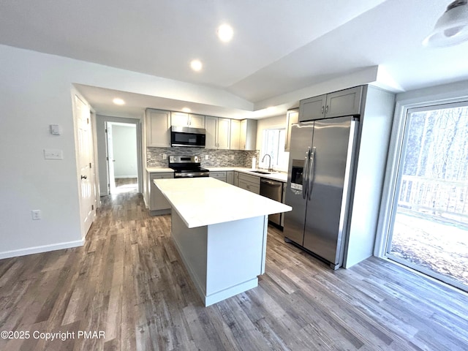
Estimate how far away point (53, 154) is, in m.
2.430
